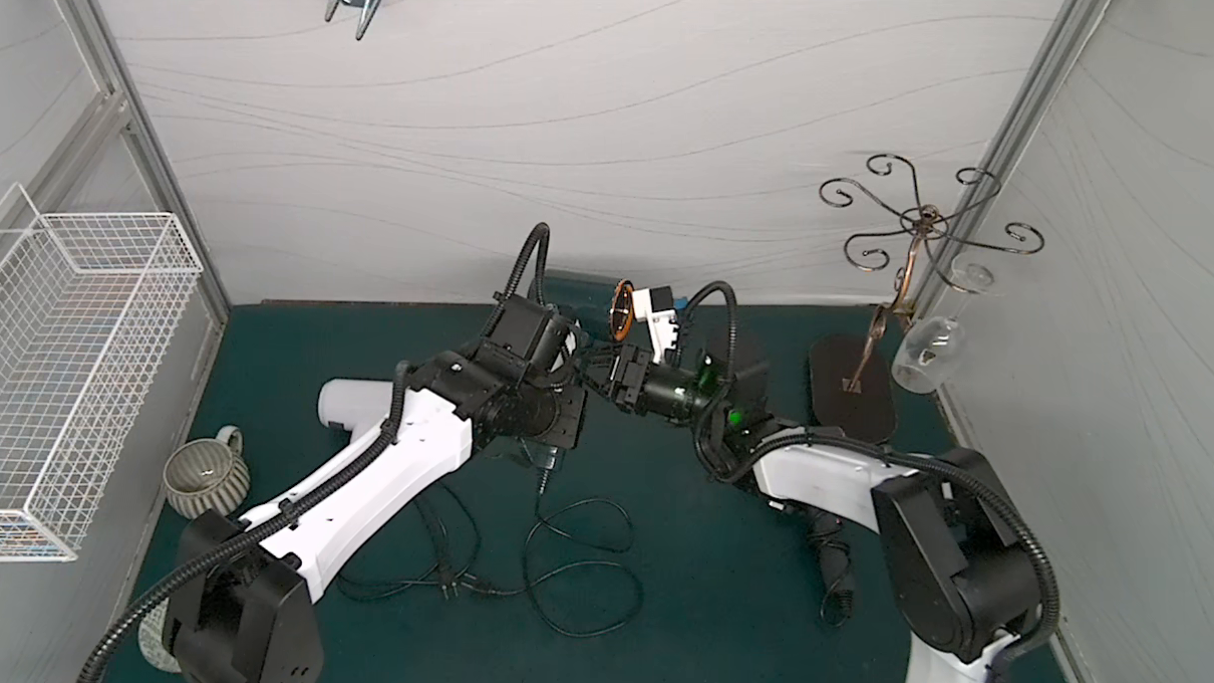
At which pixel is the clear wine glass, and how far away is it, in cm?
(927, 349), 88.0 cm
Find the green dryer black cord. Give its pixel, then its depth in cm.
(527, 560), 94.6 cm
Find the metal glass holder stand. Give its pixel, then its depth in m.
(931, 234), 0.885 m
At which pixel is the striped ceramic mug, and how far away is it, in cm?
(203, 478), 101.9 cm
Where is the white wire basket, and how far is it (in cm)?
(7, 419), 70.1 cm
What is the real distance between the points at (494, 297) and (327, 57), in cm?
48.5
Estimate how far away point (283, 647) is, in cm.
45.7
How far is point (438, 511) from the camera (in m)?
1.002
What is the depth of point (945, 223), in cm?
89.3
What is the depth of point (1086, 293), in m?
0.895
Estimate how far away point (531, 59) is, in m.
0.939
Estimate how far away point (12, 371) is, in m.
0.734
